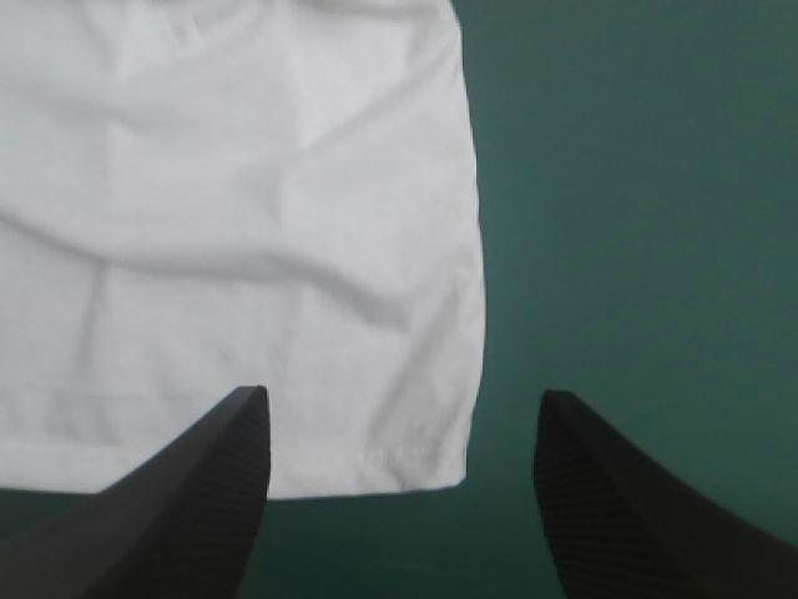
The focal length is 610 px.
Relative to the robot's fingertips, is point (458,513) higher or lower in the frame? lower
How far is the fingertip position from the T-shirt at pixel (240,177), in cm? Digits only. 20.8
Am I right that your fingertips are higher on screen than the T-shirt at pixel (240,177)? no
